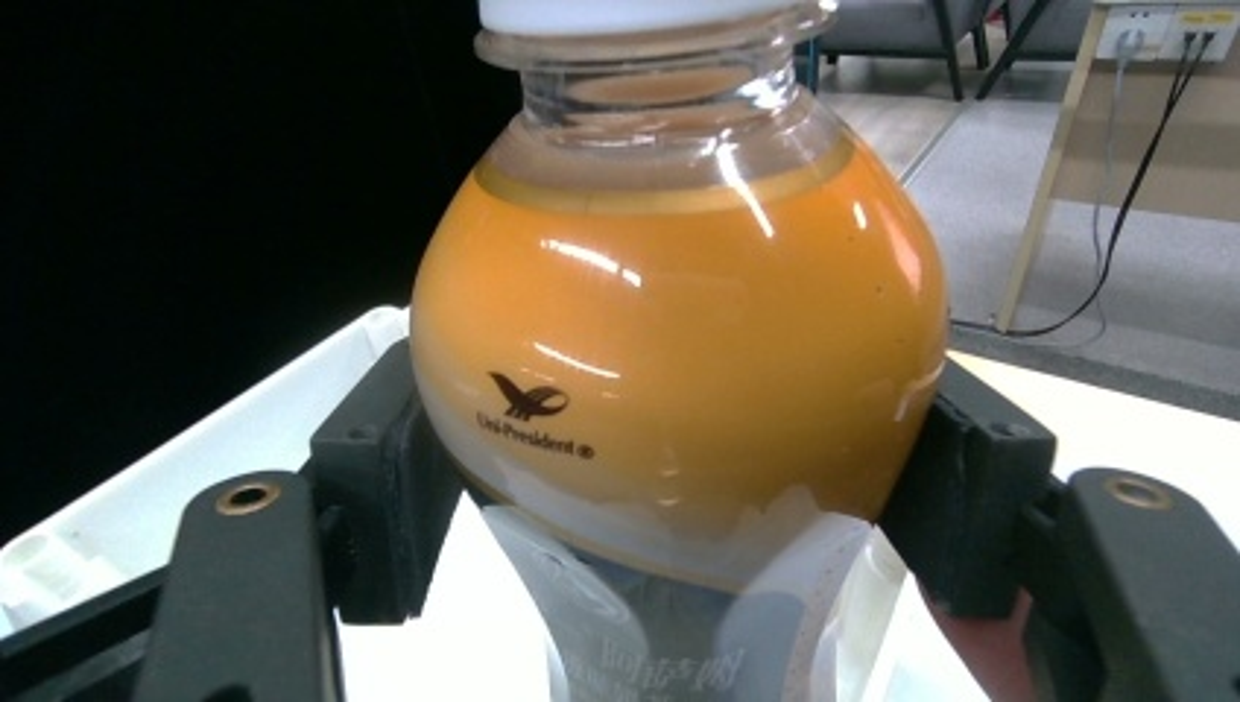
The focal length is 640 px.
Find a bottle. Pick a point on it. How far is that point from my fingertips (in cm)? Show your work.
Where the fingertips would meet: at (669, 387), depth ≈ 11.2 cm
Bottle: at (677, 308), depth ≈ 6.0 cm
Forward = object depth - fingertip depth = 6.0 - 11.2 = -5.2 cm
Right of the fingertips ≈ -0.3 cm
Down from the fingertips ≈ -1.0 cm
Total distance = √(forward² + right² + down²) = √((-5.2)² + (-0.3)² + (-1.0)²) = 5.3 cm
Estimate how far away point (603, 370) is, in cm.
6.0
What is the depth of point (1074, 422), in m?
0.36
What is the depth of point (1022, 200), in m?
1.93
